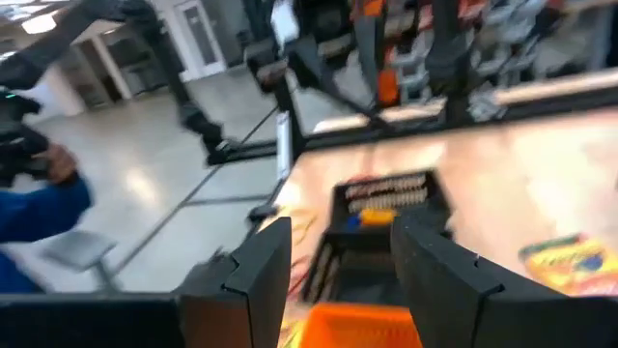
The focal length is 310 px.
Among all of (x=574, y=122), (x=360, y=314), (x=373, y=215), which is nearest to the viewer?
(x=360, y=314)

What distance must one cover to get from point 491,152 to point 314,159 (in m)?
0.360

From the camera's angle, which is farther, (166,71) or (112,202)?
(112,202)

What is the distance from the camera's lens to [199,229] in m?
2.187

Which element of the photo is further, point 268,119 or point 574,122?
point 268,119

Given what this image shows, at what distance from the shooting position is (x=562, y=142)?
0.520 metres

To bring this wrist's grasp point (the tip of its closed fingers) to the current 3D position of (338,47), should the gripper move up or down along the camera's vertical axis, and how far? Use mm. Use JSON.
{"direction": "up", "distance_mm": 148}

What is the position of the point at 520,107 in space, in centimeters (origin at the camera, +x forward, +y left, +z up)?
(62.4, -42.4, 13.7)

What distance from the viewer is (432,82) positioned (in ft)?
2.054

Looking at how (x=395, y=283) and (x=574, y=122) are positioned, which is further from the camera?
(x=574, y=122)

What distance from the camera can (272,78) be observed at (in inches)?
12.98

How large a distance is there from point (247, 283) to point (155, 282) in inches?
80.98

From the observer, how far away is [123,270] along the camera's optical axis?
201.0 cm

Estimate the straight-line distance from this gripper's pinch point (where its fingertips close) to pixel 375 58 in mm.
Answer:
229

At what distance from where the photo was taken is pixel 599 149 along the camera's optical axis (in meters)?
0.477

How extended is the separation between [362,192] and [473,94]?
368 millimetres

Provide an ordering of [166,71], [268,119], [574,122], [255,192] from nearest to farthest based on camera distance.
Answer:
[574,122], [166,71], [255,192], [268,119]

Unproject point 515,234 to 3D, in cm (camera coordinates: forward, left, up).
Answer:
(38.6, -25.5, -7.3)

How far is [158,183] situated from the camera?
3145mm

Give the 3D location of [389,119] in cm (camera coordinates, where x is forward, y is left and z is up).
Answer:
(73.9, -18.7, 13.3)

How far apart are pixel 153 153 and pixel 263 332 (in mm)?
4518

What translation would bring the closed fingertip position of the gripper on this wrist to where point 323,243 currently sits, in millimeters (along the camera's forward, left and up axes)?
(278, -5, -65)

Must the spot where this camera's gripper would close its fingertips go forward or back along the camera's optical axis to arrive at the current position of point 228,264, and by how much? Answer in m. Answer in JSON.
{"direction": "back", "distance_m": 0.039}

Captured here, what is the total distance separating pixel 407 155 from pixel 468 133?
5.27 inches

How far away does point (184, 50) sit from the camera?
5051mm

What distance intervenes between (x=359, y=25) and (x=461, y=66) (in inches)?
14.59

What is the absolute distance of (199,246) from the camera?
201.3 centimetres
